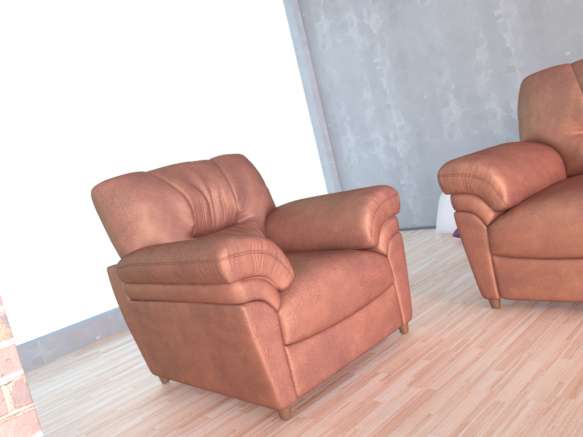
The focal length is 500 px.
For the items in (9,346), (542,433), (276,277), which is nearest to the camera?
(9,346)

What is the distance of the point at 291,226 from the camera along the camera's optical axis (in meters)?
2.25

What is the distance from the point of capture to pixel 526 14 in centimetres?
335

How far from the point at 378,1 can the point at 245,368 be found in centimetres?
345

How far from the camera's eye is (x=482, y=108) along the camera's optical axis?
371cm

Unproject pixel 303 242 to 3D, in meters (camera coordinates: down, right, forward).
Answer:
(0.10, 0.05, 2.18)

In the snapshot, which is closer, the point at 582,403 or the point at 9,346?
the point at 9,346

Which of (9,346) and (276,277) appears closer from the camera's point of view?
(9,346)

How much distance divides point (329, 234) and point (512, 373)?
0.84m

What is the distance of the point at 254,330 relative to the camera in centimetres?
153

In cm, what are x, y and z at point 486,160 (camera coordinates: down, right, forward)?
(-23, 79, 204)

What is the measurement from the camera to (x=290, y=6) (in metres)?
4.65

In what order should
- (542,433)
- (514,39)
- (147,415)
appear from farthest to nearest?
(514,39) → (147,415) → (542,433)

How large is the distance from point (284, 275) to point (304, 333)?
204 millimetres

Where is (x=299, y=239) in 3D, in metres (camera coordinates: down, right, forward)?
(0.09, 0.04, 2.20)

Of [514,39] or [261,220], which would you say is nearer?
[261,220]

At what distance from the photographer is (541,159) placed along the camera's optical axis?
2256 mm

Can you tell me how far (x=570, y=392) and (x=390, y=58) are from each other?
3.28 metres

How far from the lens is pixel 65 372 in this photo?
2688 millimetres

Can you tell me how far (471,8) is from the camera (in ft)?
11.8

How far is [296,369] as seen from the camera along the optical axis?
1.63 meters

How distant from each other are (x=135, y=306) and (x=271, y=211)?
2.63 ft

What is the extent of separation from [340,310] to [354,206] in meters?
0.44
